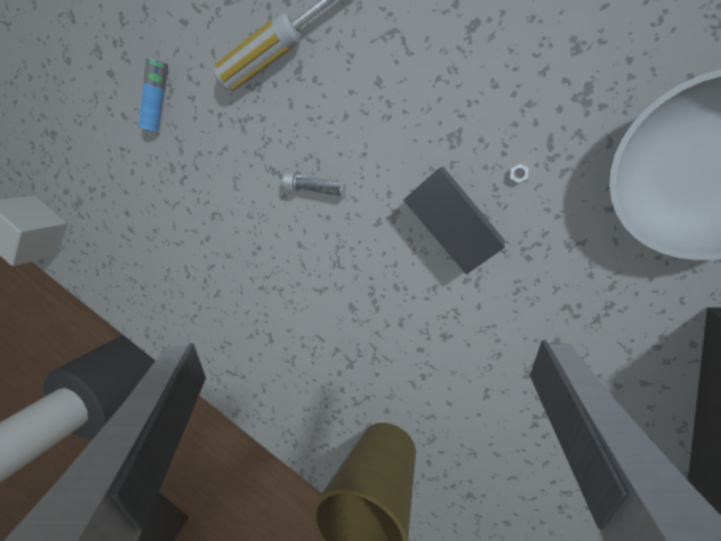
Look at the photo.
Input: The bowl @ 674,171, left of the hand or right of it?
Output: right
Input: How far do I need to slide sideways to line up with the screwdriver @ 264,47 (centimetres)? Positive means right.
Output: -6.3
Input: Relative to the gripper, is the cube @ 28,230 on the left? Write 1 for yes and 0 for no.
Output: 1
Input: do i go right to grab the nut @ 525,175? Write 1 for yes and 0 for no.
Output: 1
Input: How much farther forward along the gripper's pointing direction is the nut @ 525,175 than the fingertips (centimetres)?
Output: 15.4
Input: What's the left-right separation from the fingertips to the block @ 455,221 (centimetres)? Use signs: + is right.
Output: 5.5
